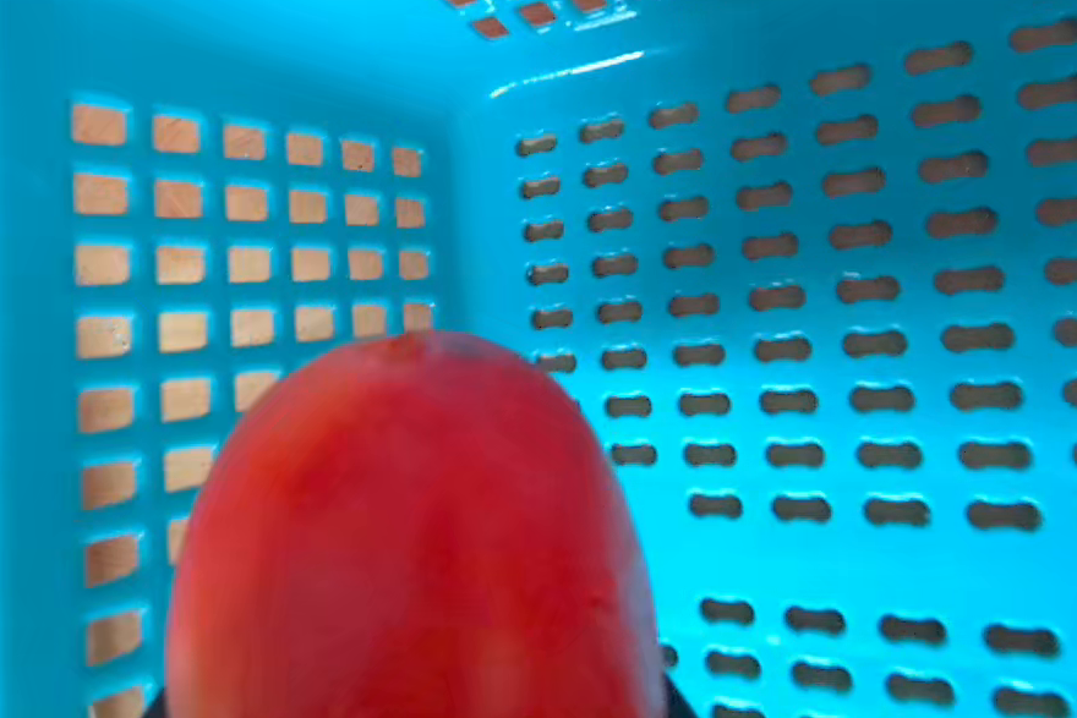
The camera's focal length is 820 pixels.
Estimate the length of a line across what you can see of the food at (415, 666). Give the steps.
Actual size ≈ 4.1 cm
Endpoints: (168, 666), (659, 666)
Size in the image = 659 - 168 = 491 px
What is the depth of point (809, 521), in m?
0.149
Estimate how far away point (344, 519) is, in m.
0.066
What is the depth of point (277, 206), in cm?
15.3
